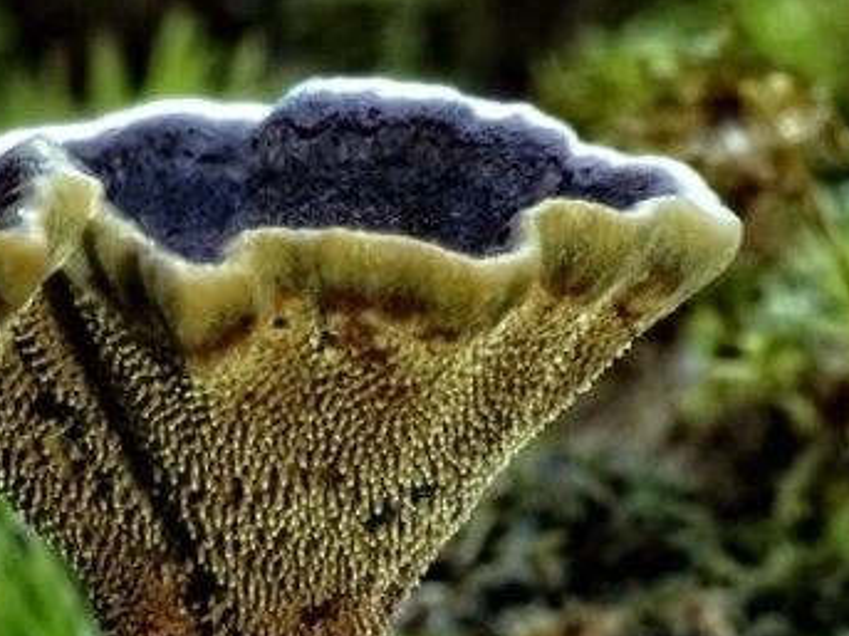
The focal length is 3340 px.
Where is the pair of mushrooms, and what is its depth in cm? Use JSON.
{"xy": [87, 387], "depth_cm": 18.1}
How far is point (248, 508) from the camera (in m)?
0.180
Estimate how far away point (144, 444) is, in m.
0.180
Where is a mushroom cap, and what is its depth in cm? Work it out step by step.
Position in the image: (320, 332)
Edges: (1, 481), (684, 169)
Size in pixels = √((684 − 1)² + (481 − 169)²) = 751 px
Physical size ≈ 4.0 cm
Distance from the camera = focal length × physical size ÷ size in pixels = 3340 × 4.0 ÷ 751 = 17.8 cm
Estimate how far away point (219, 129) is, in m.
0.191
